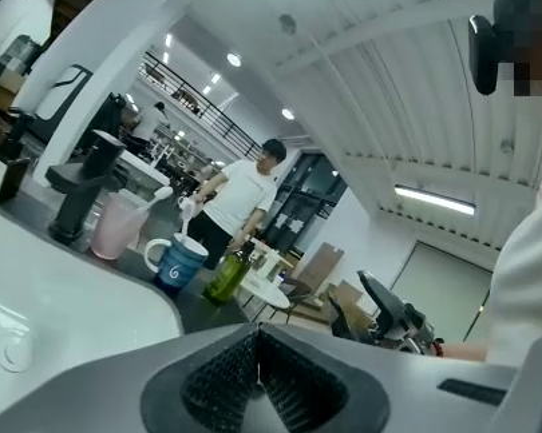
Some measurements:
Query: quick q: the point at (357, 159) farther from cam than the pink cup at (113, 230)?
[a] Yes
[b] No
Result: a
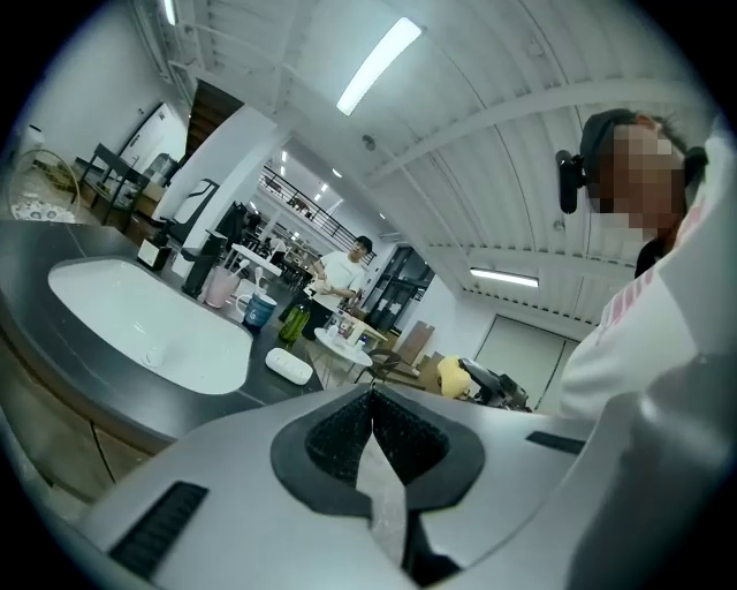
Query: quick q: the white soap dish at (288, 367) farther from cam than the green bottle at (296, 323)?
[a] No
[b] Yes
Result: a
